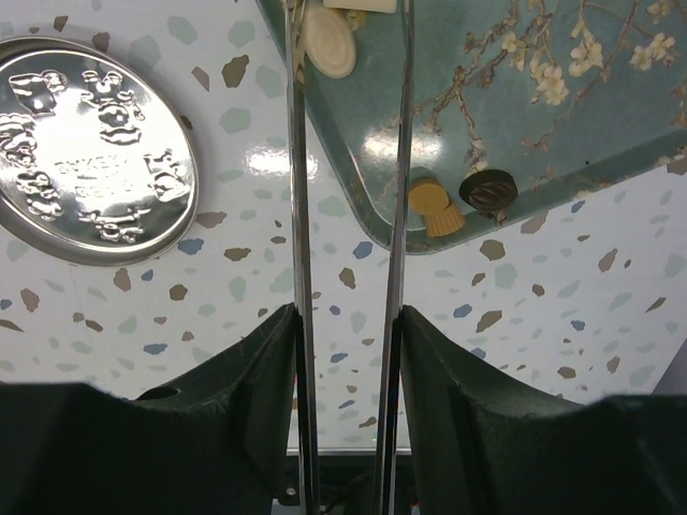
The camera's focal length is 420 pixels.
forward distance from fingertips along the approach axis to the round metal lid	13.0 centimetres
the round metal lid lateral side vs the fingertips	Left
